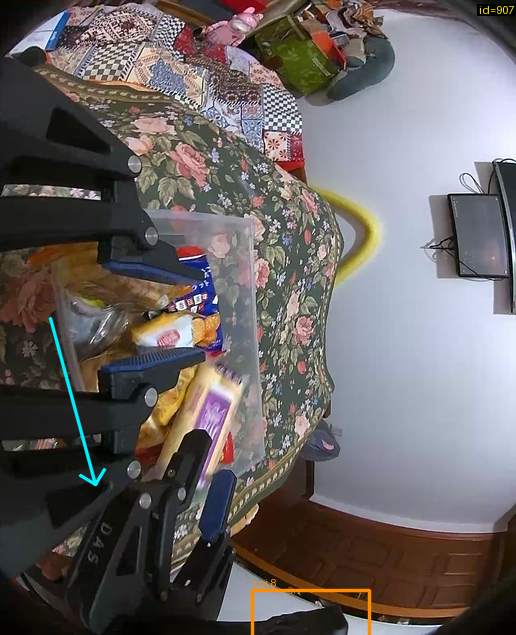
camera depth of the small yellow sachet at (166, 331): 6.2 inches
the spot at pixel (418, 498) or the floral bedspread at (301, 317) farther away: the spot at pixel (418, 498)
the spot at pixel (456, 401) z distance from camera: 37.3 inches
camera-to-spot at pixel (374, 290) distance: 46.7 inches
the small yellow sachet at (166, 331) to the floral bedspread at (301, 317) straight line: 14.3 inches
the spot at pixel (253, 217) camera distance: 13.0 inches
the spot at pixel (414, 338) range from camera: 42.6 inches
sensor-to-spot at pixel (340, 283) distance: 51.3 inches
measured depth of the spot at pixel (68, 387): 6.0 inches
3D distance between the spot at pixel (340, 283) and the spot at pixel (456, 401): 38.2 inches
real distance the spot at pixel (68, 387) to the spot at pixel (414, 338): 53.0 inches
